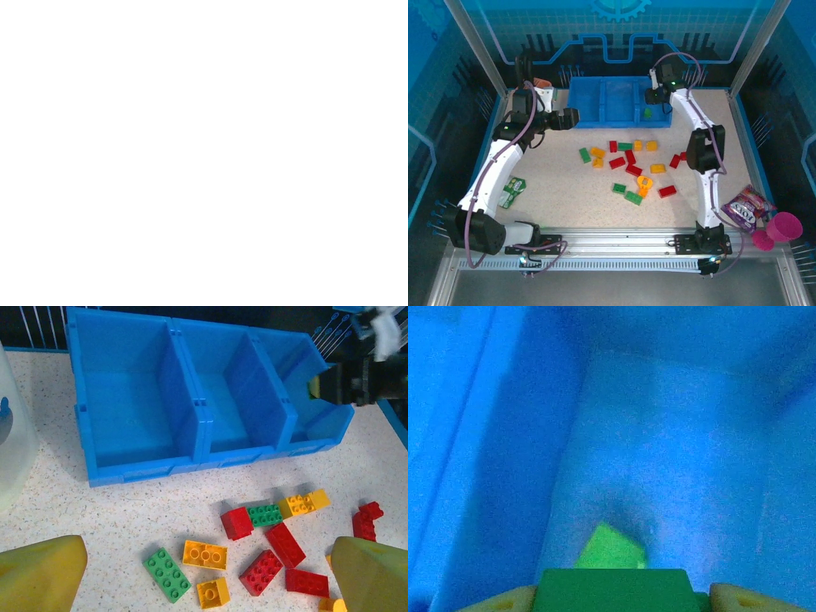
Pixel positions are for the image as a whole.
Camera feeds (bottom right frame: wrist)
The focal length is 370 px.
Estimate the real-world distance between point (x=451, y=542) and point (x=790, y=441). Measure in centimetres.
Somewhere around 17.2 centimetres.
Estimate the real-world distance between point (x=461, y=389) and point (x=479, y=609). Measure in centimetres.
Somewhere around 7.9 centimetres.
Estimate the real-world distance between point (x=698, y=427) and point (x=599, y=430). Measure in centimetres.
Somewhere around 6.2 centimetres.
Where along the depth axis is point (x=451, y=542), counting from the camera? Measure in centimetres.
About 11.5 centimetres.
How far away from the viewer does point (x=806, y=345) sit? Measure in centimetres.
I'd estimate 19.0 centimetres.
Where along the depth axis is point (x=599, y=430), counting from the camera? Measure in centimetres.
Roughly 23.4 centimetres.
